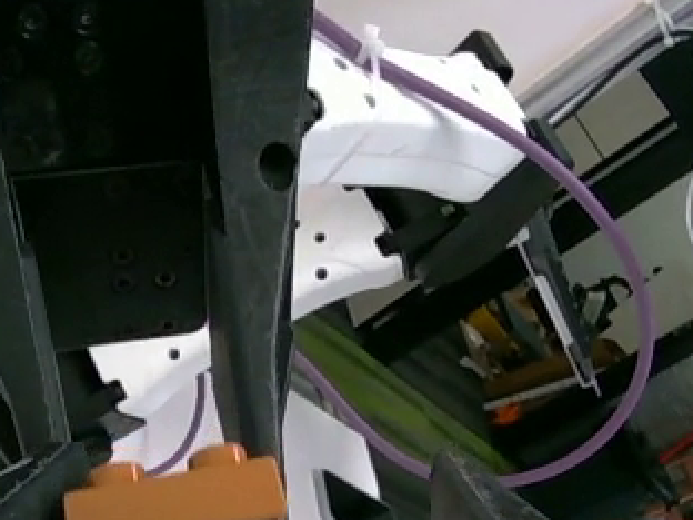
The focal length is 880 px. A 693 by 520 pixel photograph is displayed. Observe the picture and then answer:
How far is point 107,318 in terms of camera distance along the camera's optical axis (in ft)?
0.69

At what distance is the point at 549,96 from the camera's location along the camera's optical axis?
803mm

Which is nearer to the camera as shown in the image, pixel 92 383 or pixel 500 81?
pixel 500 81

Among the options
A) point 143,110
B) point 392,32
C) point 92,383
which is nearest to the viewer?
point 143,110

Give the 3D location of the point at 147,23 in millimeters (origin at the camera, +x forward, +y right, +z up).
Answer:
(172, -39, 45)

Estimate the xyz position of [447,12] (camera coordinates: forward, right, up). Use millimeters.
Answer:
(750, 81, 200)

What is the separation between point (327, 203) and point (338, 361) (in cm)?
297.1

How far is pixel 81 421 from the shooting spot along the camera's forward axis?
0.51 m

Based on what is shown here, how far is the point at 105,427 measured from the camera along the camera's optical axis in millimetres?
517

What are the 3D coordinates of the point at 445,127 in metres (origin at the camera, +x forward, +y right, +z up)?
(0.417, 0.045, 0.060)

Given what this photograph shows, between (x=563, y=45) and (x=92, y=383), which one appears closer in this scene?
(x=92, y=383)

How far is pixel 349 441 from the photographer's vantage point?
110.2 centimetres

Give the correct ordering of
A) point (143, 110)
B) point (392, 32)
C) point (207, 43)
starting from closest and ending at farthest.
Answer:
point (207, 43) → point (143, 110) → point (392, 32)

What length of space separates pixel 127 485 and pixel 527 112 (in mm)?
728

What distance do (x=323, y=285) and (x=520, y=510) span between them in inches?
16.09

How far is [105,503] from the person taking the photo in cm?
12.2

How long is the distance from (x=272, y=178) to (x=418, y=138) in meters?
0.24

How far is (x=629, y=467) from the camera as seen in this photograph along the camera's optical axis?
4.19 m

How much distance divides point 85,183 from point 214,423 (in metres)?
0.70

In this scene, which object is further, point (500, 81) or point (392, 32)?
point (392, 32)

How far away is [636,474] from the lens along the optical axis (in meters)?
4.17

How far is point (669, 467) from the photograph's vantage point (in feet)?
14.93

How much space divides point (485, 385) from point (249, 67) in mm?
4640
